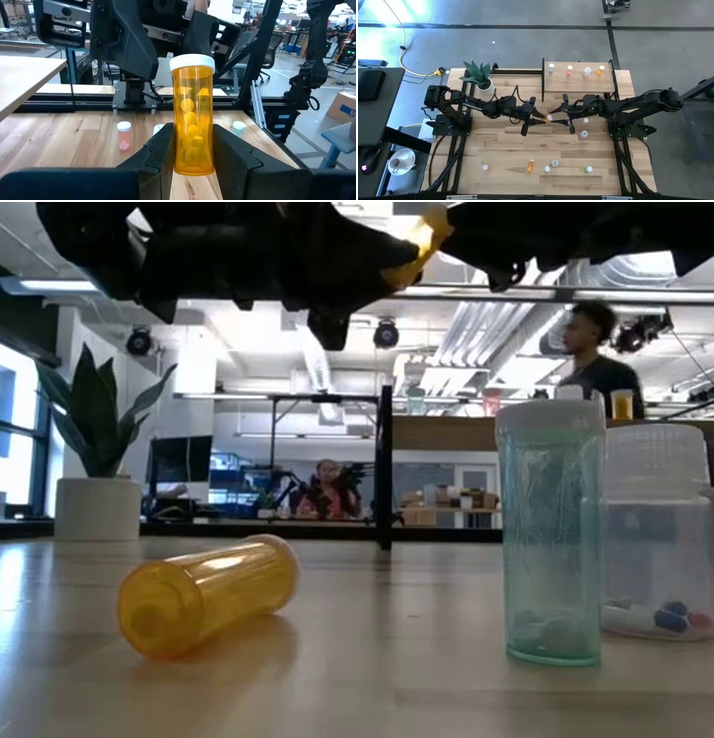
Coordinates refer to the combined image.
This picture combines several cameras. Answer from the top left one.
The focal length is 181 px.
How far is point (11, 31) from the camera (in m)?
4.131
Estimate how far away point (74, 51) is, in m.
1.457
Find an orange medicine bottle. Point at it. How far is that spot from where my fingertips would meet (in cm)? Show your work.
Where the fingertips would meet: pixel (195, 133), depth ≈ 11.0 cm
Orange medicine bottle: pixel (193, 116), depth ≈ 9.4 cm
Ahead = object depth − fingertip depth = 9.4 − 11.0 = -1.6 cm
Right of the fingertips ≈ -0.3 cm
Down from the fingertips ≈ -1.1 cm
Distance = √(ahead² + right² + down²) = √((-1.6)² + (-0.3)² + (-1.1)²) = 2.0 cm
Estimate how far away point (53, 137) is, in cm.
39.2
